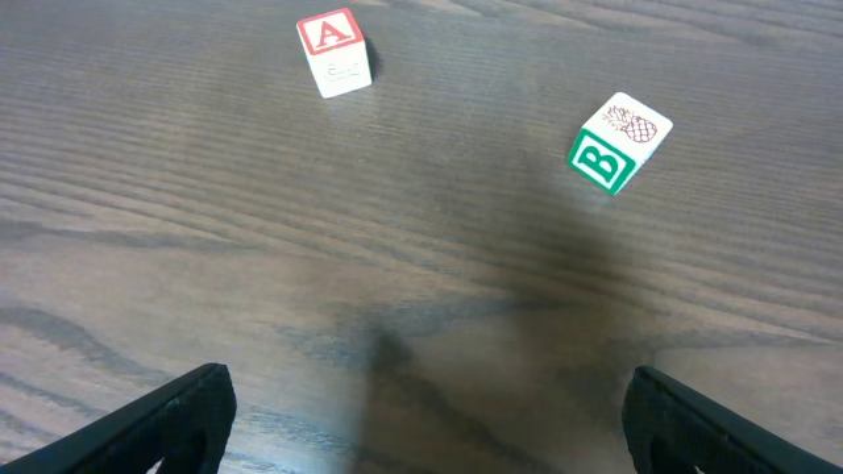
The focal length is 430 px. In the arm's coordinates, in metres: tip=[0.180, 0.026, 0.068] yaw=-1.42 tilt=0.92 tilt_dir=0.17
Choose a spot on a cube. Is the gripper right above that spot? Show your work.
Cube: at (625, 131)
Spot straight below the gripper: (425, 416)
Gap right in the picture ≈ 0.090 m
Gap up in the picture ≈ 0.117 m
Picture right, in the arm's axes = (cos(yaw), sin(yaw)) = (cos(-1.42), sin(-1.42)) = (0.150, -0.989)
Picture up, in the arm's axes = (-sin(yaw), cos(yaw)) = (0.989, 0.150)
Move = gap right * picture right + gap up * picture up = 0.090 * (0.150, -0.989) + 0.117 * (0.989, 0.150) = (0.129, -0.071) m
Goal = tip + move = (0.180, 0.026) + (0.129, -0.071) = (0.309, -0.045) m
Distance to move = sqrt(0.129^2 + (-0.071)^2) = 0.147 m
Lined up (within 0.02 m)? 0.147 >= 0.02, so no
